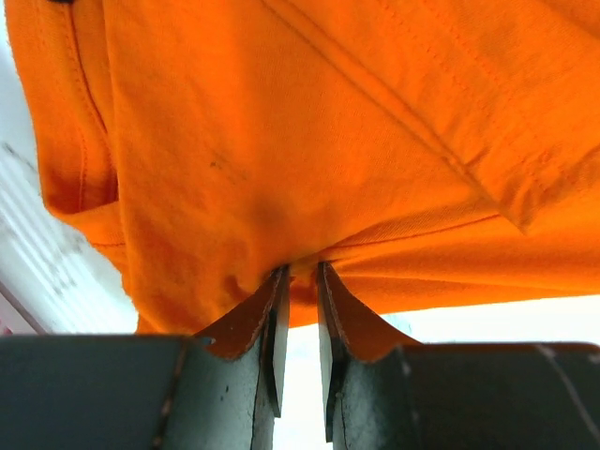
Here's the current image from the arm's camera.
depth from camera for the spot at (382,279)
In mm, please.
about 147 mm

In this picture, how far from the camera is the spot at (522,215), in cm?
about 12 cm

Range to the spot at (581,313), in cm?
about 16 cm

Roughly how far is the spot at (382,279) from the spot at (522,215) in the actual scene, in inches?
about 2 in

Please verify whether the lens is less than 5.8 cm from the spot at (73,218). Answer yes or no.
no

